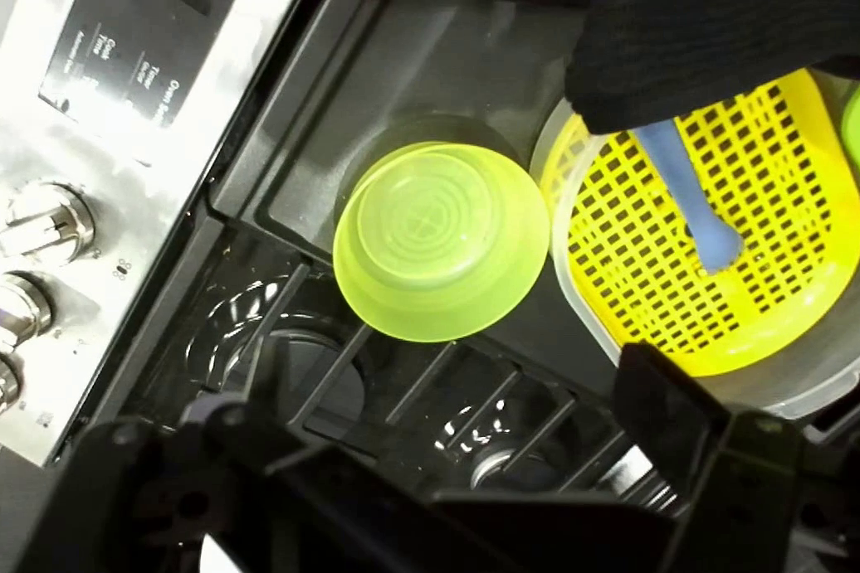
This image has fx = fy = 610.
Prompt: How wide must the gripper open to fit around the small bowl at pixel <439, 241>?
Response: 11.8 cm.

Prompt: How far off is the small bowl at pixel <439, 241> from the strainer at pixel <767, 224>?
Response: 19.7 cm.

